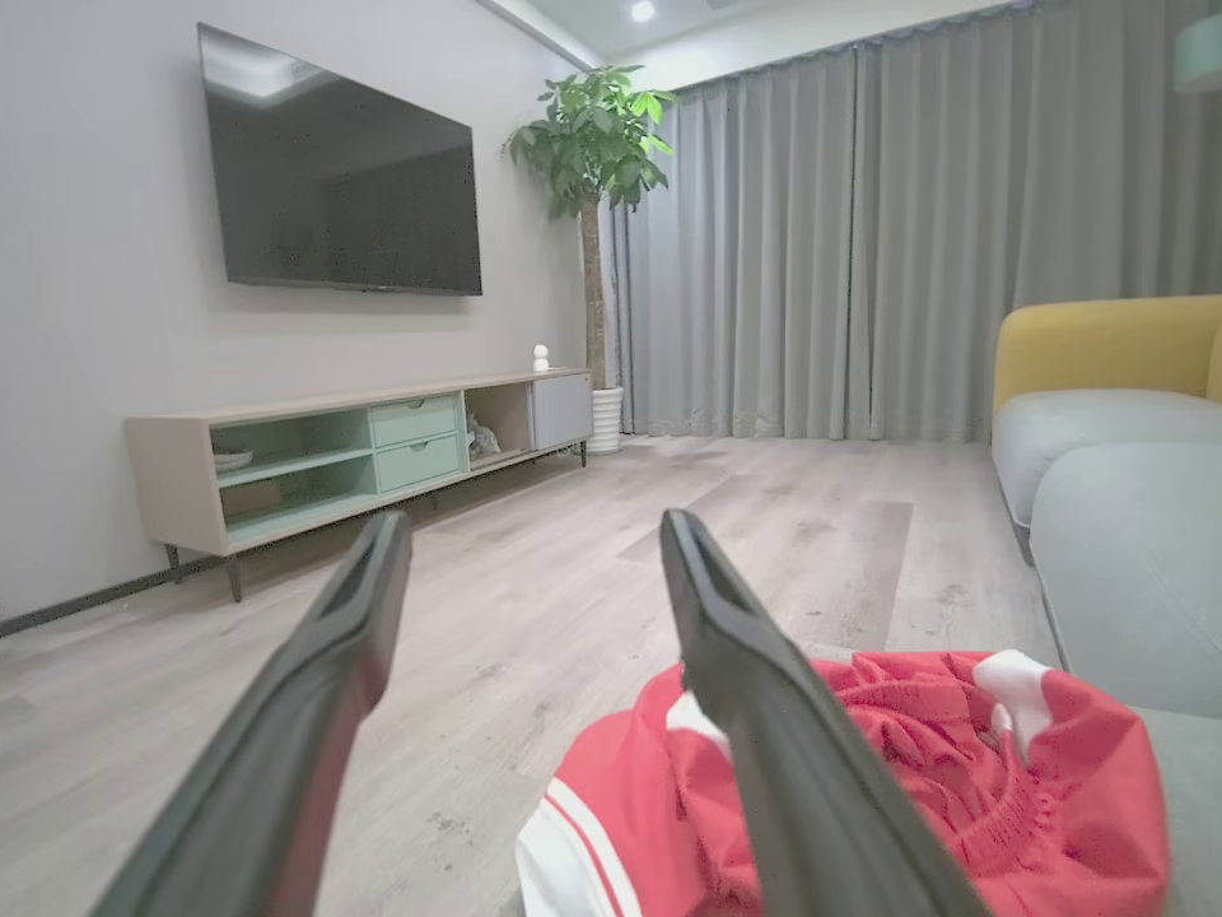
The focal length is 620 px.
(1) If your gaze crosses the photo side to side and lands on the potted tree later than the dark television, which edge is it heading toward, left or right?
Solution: Right.
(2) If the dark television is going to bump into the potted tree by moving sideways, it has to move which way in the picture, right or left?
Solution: Right.
